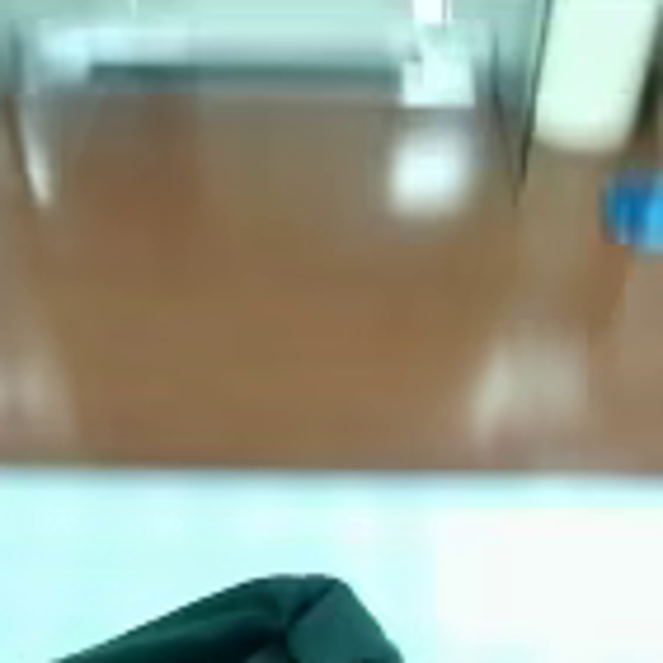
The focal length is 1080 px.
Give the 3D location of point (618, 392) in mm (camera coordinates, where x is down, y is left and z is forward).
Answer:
(51, -238, 905)

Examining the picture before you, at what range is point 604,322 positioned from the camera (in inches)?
38.10

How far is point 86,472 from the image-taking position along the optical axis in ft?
2.767

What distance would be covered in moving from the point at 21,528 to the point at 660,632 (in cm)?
47.4

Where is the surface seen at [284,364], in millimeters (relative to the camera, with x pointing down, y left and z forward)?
(28, 40, 926)

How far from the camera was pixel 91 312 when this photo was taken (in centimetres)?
96.7

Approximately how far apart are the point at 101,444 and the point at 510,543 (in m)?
0.334

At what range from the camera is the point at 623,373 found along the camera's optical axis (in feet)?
3.018

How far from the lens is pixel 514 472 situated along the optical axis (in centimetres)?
84.6

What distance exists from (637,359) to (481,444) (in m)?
0.167

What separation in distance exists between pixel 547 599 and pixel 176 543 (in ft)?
0.906

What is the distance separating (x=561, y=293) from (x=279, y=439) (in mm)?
304

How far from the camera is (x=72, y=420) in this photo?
88.1 cm

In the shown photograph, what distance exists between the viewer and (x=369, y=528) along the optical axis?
2.646ft

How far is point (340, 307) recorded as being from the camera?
976mm

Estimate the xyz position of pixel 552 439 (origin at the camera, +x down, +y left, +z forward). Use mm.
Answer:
(87, -178, 871)

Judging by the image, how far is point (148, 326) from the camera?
0.957 metres

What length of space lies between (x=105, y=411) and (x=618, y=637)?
1.443 feet
